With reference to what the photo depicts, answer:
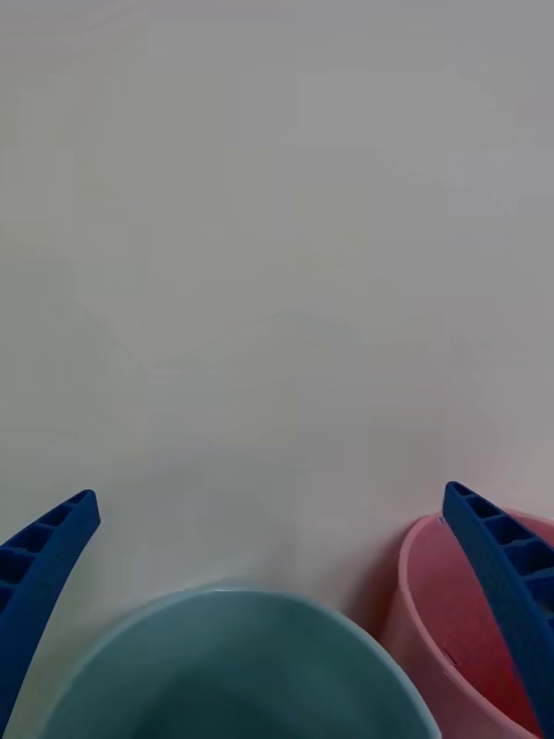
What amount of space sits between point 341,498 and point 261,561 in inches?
2.22

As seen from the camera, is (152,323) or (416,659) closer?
(152,323)

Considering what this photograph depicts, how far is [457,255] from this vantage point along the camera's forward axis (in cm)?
22.4

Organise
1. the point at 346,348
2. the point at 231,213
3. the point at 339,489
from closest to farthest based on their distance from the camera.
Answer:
the point at 231,213 → the point at 346,348 → the point at 339,489

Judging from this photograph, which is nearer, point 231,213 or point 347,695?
point 231,213

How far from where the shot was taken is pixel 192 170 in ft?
0.51

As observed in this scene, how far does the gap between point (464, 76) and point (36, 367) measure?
0.21 metres

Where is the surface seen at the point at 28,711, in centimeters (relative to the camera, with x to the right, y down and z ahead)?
(-11.7, 16.0, 21.2)

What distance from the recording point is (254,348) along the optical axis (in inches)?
7.63

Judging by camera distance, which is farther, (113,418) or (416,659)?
(416,659)

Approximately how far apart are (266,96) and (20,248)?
9.8cm

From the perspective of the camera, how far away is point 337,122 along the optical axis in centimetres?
17.3

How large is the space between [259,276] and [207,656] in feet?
0.67

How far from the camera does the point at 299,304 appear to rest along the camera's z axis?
19.5 cm

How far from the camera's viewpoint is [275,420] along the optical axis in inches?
8.45

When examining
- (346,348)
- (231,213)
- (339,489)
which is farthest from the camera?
(339,489)

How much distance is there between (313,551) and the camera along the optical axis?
0.26m

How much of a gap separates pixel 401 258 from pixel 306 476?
4.69 inches

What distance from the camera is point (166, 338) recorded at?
17.5cm

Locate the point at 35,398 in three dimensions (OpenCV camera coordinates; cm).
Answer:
(-8.6, 1.0, 16.2)

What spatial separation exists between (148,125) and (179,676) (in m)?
0.26

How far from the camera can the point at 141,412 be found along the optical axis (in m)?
0.18

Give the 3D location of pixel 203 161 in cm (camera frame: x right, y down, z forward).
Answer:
(-2.5, -7.3, 15.7)
